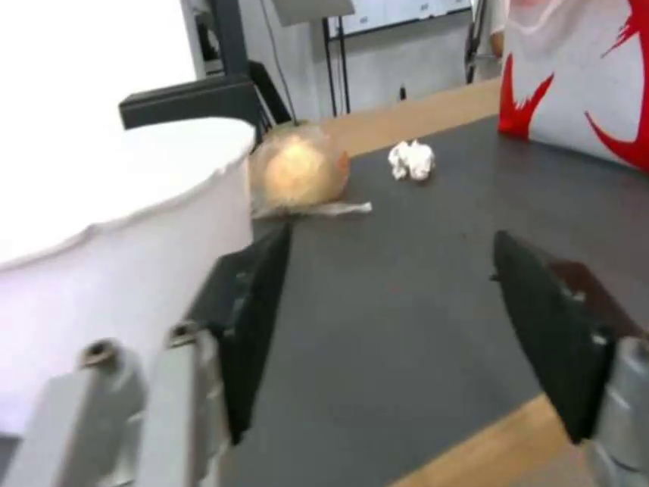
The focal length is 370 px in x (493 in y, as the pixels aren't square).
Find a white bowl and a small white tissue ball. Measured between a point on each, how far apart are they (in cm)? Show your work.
White bowl: at (98, 237), depth ≈ 15.3 cm
Small white tissue ball: at (412, 160), depth ≈ 42.1 cm
Difference in the image plane ≈ 18.4 cm
Depth difference = 42.1 − 15.3 = 26.8 cm
Distance = √(difference in the image plane² + depth difference²) = √(18.4² + 26.8²) = 32.5 cm
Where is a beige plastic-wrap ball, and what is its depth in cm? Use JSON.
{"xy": [298, 169], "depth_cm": 37.9}
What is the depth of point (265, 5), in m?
2.52
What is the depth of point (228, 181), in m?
0.21
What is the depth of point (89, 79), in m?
0.64
